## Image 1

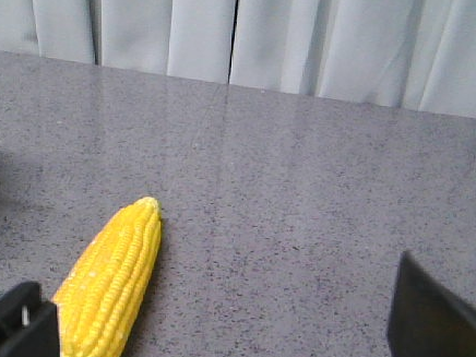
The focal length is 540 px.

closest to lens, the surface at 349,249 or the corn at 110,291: the corn at 110,291
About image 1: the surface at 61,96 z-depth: 66.9 centimetres
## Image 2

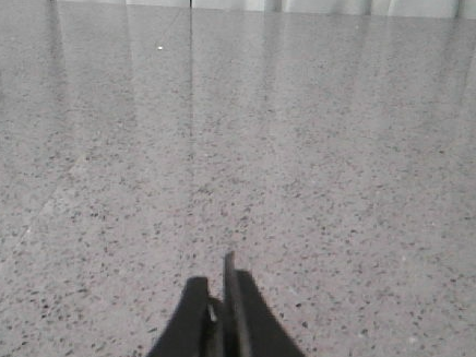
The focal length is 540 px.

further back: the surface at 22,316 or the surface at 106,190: the surface at 106,190
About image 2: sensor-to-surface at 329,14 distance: 72.0 centimetres
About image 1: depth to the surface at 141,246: 37.2 centimetres
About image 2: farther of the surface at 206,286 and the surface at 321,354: the surface at 321,354
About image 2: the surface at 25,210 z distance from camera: 28.3 centimetres
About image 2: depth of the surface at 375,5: 72.5 centimetres
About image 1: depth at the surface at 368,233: 48.6 centimetres
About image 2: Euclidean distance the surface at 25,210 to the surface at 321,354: 17.0 centimetres
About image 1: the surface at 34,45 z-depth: 78.1 centimetres
